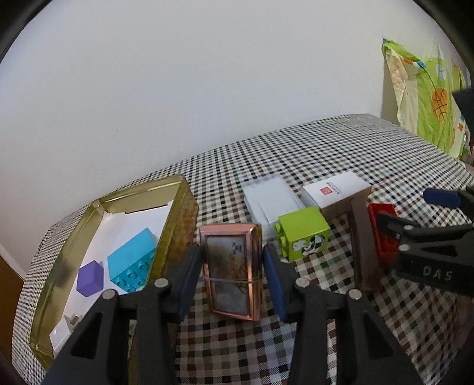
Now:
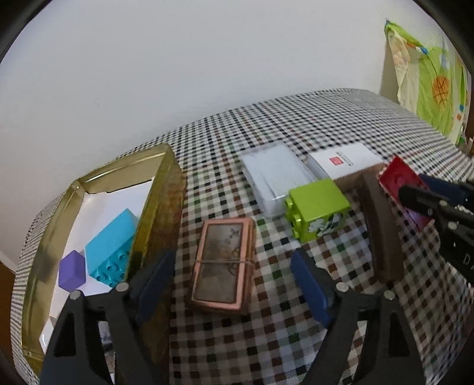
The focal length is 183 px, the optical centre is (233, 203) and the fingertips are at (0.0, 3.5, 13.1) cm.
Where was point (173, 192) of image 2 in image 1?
[187, 216]
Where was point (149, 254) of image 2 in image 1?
[166, 266]
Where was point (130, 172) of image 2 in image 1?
[148, 197]
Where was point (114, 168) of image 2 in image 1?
[133, 192]
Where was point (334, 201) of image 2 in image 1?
[316, 225]
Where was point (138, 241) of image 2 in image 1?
[158, 254]
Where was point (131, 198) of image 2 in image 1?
[148, 219]
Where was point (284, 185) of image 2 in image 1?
[277, 212]
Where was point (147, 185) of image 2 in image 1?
[165, 209]
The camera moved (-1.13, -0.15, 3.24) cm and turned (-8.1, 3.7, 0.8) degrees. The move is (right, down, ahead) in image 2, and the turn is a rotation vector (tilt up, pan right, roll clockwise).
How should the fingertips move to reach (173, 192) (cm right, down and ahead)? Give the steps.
In image 1: (187, 216)
Lens distortion: small
Corrected for the turn = (187, 216) rotated by (8.1, -3.7, -0.8) degrees = (174, 191)
Parallax in x = 174 − 173 = 1 px, too small to triangulate
Estimated depth ≈ 18.1 cm
Right of the camera ≈ -6.3 cm
Down from the camera ≈ -1.1 cm
From the fingertips = (right, down, depth) − fingertips = (-6.3, -1.1, 18.1) − (0.0, 3.5, 13.1) = (-6.3, -4.6, 5.0) cm
Between the fingers? no
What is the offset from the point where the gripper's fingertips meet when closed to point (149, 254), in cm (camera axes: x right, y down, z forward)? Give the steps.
In image 1: (166, 266)
Lens distortion: too large to triangulate
Estimated depth ≈ 12.0 cm
Right of the camera ≈ -6.2 cm
Down from the camera ≈ 3.7 cm
From the fingertips = (right, down, depth) − fingertips = (-6.2, 3.7, 12.0) − (0.0, 3.5, 13.1) = (-6.2, 0.2, -1.1) cm
Between the fingers? no
